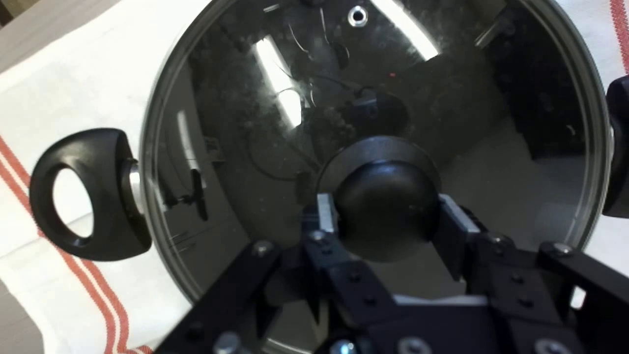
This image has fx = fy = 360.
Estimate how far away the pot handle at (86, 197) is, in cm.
21.0
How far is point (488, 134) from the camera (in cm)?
19.7
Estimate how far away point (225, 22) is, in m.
0.183
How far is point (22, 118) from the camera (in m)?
0.302
